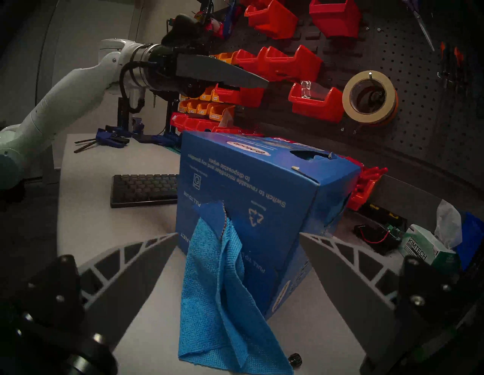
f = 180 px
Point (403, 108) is 33.0 cm above the tabletop.
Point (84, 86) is 22.4 cm above the tabletop.
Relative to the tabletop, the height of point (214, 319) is 1.9 cm.
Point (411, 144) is 24.9 cm above the tabletop.
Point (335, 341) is 0.0 cm above the tabletop.
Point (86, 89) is 21.8 cm above the tabletop.
